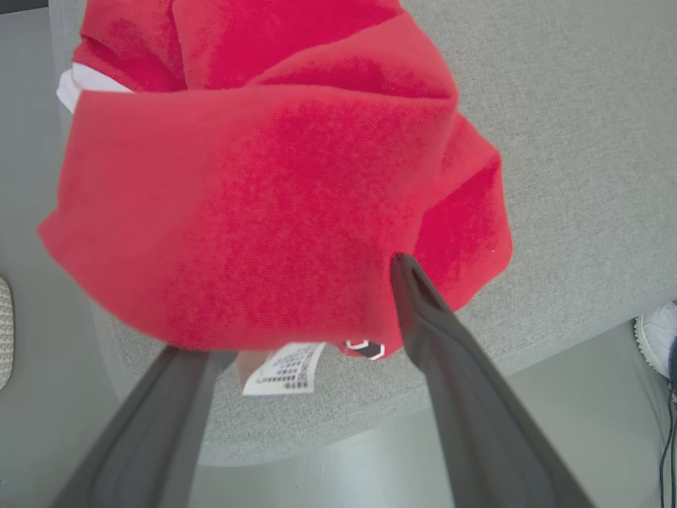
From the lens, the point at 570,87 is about 27.7 centimetres away.
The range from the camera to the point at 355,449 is 51.0 centimetres.
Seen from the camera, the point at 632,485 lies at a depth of 58.6 centimetres.
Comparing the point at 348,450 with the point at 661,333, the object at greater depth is the point at 661,333.
